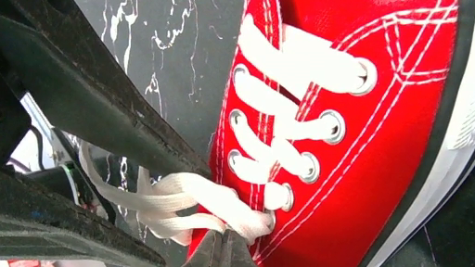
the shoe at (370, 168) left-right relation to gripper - right
